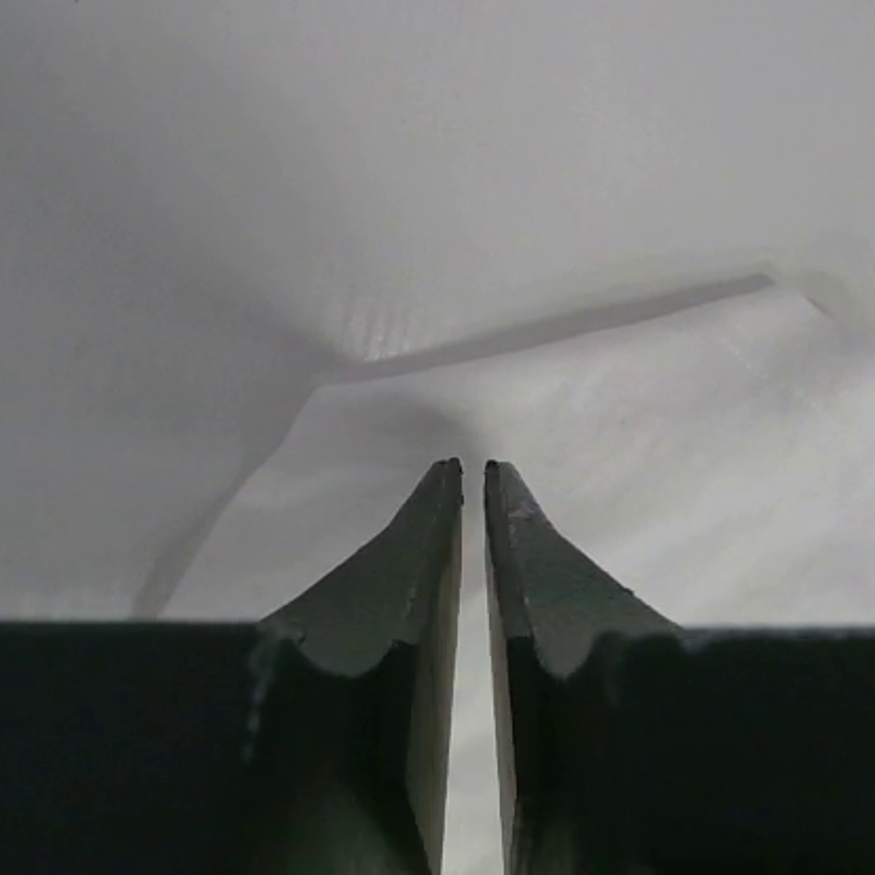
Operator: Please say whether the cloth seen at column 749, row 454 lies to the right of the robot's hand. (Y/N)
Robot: Y.
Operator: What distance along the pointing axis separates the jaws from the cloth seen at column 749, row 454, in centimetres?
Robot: Roughly 3.0cm.
